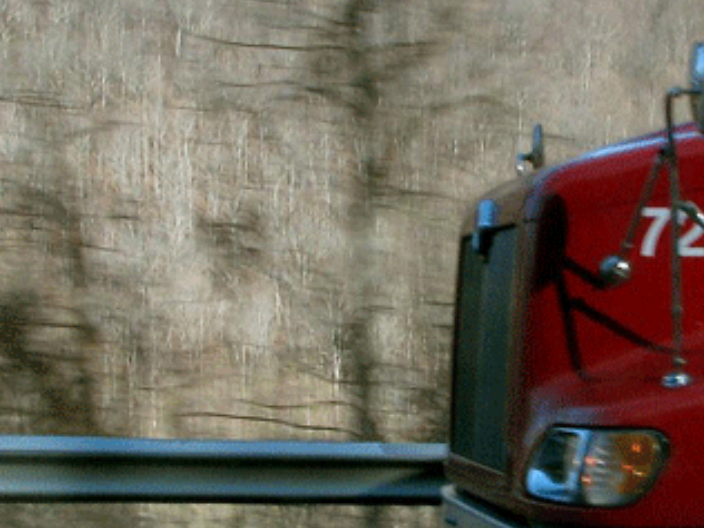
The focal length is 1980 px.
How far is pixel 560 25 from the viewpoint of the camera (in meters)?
11.4

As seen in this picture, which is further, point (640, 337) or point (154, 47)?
point (154, 47)

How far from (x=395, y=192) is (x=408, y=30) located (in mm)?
931

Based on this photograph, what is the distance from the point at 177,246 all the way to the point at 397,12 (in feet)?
5.89

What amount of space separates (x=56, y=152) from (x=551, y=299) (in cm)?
679

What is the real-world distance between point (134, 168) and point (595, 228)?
21.8 ft

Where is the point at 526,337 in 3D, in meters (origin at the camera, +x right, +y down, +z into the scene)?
(0.43, 0.18, 4.81)

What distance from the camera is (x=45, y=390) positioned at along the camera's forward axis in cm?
1085

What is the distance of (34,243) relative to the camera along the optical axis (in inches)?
434

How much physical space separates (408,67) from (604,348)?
6.54 metres

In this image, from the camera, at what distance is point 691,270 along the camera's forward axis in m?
4.59

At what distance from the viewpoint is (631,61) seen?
11.6 m

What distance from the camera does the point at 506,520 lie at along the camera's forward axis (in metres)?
4.88

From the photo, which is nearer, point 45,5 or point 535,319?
point 535,319

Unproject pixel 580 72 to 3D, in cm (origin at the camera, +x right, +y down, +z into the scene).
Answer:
(133, -112, 1144)

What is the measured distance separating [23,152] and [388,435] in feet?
8.42

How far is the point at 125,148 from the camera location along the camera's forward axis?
36.5ft

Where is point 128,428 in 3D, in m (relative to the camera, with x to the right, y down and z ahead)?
(-1.21, 0.90, 10.90)

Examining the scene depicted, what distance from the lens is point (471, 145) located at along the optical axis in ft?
36.3

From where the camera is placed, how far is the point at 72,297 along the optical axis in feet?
36.0

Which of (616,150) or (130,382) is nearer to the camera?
(616,150)
